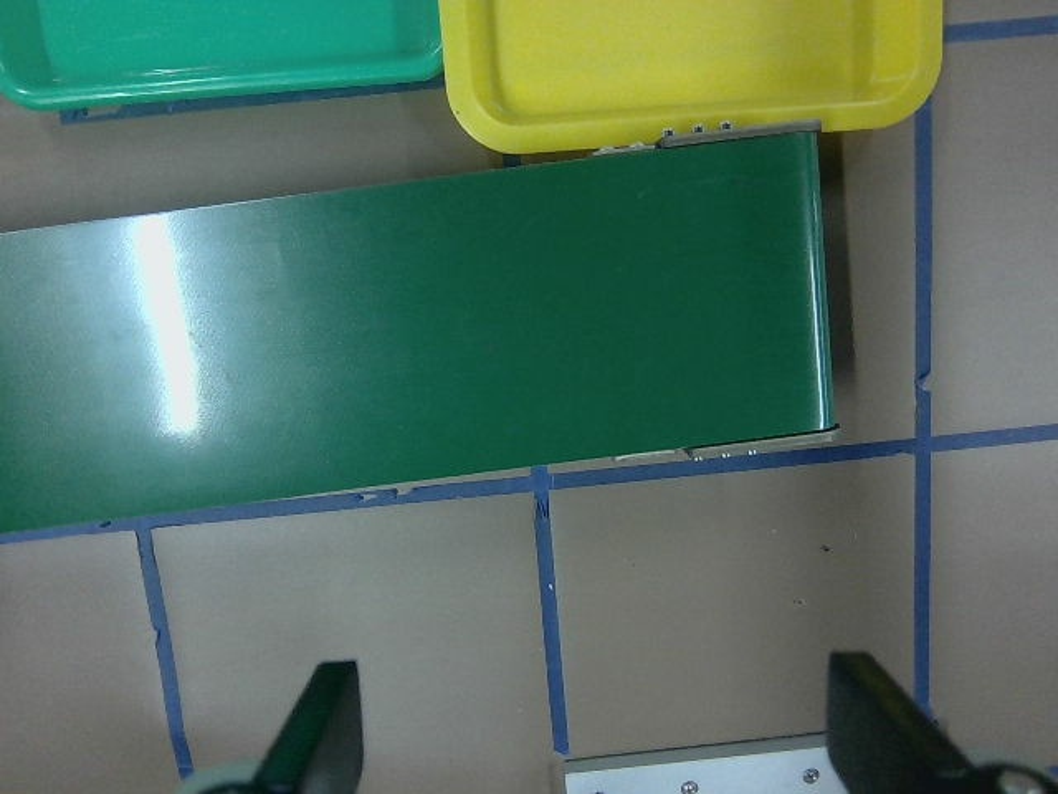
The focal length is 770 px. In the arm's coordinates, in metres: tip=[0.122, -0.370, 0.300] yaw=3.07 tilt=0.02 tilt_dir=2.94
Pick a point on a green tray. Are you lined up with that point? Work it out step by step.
Green tray: pixel (71, 53)
Where the gripper would land: (545, 456)
Offset right in the picture: about -0.255 m
Offset up in the picture: about 0.221 m
Picture right, in the arm's axes = (cos(yaw), sin(yaw)) = (cos(3.07), sin(3.07)) = (-0.997, 0.072)
Picture up, in the arm's axes = (-sin(yaw), cos(yaw)) = (-0.072, -0.997)
Move = offset right * picture right + offset up * picture up = -0.255 * (-0.997, 0.072) + 0.221 * (-0.072, -0.997) = (0.238, -0.239) m
Goal = tip + move = (0.122, -0.370) + (0.238, -0.239) = (0.360, -0.609) m
Length of the move = sqrt(0.238^2 + (-0.239)^2) = 0.337 m
Lined up (within 0.02 m)? 0.337 >= 0.02, so no
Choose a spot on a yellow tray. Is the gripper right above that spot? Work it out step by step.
Yellow tray: pixel (546, 75)
Where the gripper would land: (545, 456)
Offset right in the picture: about 0.006 m
Offset up in the picture: about 0.206 m
Picture right, in the arm's axes = (cos(yaw), sin(yaw)) = (cos(3.07), sin(3.07)) = (-0.997, 0.072)
Picture up, in the arm's axes = (-sin(yaw), cos(yaw)) = (-0.072, -0.997)
Move = offset right * picture right + offset up * picture up = 0.006 * (-0.997, 0.072) + 0.206 * (-0.072, -0.997) = (-0.021, -0.205) m
Goal = tip + move = (0.122, -0.370) + (-0.021, -0.205) = (0.101, -0.575) m
Length of the move = sqrt((-0.021)^2 + (-0.205)^2) = 0.206 m
Lined up (within 0.02 m)? 0.206 >= 0.02, so no
